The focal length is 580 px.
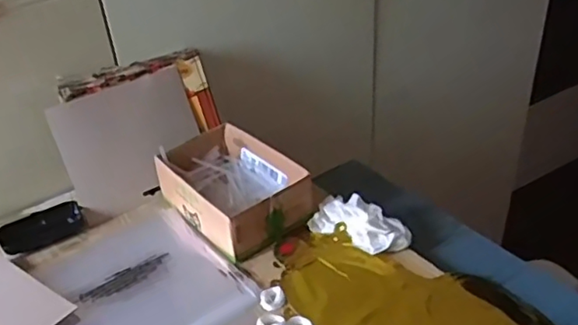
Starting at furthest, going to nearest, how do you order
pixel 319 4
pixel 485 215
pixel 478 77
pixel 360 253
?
pixel 485 215 → pixel 478 77 → pixel 319 4 → pixel 360 253

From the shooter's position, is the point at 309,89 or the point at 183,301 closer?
the point at 183,301

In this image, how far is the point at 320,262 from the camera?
0.681m

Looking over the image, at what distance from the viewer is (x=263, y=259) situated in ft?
2.276

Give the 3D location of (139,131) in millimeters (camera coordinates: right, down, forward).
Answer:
(-211, -44, 808)

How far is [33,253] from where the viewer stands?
737mm

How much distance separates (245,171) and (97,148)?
0.669 feet

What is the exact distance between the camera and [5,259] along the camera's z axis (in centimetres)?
70.2

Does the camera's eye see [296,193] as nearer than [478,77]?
Yes

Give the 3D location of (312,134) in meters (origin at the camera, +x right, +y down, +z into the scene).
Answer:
(0.045, -0.054, 1.168)

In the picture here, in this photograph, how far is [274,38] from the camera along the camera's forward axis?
1082 mm

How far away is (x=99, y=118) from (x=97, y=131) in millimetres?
18

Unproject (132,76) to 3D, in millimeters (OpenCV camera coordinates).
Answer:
(-218, -120, 801)

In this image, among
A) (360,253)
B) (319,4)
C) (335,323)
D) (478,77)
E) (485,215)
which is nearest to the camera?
(335,323)

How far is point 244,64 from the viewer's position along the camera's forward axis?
1095 mm

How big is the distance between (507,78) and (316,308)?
3.294 ft

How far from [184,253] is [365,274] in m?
0.218

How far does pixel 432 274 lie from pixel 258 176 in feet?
0.852

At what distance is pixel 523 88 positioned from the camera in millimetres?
1449

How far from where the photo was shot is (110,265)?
2.282 feet

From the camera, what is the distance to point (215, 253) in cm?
70.1

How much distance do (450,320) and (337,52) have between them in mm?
613

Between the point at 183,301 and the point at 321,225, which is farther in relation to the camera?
the point at 321,225
